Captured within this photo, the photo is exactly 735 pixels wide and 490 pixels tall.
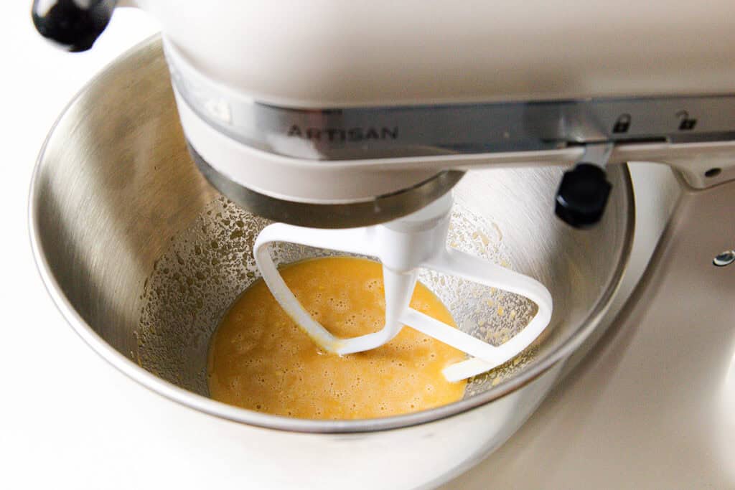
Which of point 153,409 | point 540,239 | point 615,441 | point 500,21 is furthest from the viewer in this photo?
point 540,239

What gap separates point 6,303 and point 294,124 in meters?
0.44

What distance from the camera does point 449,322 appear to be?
0.65 metres

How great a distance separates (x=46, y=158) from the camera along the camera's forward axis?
1.41 feet

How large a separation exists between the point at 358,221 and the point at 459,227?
13.6 inches

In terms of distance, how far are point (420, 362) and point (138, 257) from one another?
0.84 feet

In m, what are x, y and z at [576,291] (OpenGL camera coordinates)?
(0.14, -0.03, -0.47)

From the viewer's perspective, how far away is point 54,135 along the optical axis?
1.43 ft

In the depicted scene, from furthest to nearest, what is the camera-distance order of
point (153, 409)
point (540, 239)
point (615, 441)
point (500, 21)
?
point (540, 239) → point (615, 441) → point (153, 409) → point (500, 21)

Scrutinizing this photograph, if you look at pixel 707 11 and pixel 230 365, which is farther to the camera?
pixel 230 365

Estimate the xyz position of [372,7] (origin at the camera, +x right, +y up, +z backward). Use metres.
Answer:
(0.00, 0.08, -0.23)

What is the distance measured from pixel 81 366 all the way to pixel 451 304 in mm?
327

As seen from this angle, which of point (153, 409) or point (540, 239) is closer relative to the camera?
point (153, 409)

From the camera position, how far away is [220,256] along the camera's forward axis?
0.65 metres

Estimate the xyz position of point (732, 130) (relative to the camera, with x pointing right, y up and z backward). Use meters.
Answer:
(0.15, 0.05, -0.28)

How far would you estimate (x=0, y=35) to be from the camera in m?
0.72

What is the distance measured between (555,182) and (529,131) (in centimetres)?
25

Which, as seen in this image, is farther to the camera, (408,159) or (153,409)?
(153,409)

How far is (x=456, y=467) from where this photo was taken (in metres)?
0.43

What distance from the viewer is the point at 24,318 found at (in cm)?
57

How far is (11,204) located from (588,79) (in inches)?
21.9

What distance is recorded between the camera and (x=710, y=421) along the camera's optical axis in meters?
0.45

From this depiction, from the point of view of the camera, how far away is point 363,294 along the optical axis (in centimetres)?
66
